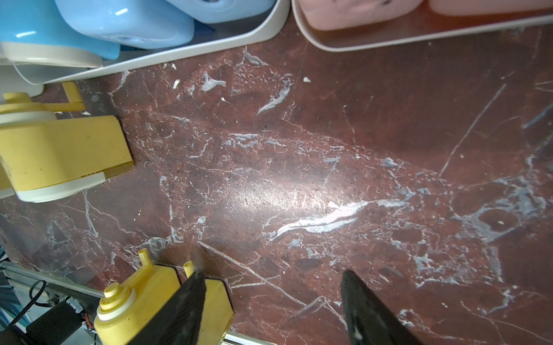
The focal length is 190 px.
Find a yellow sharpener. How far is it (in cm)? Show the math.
Location: (60, 157)
Opposite edges: (52, 103), (69, 195)
Size in the image = sqrt((69 - 52)^2 + (195 - 103)^2) = 94 px
Real size: about 8.3 cm
Distance = focal length * real size / size in the image = 190 * 8.3 / 94 = 16.8 cm
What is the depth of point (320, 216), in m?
0.18
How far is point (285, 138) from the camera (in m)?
0.17
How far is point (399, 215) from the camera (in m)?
0.16
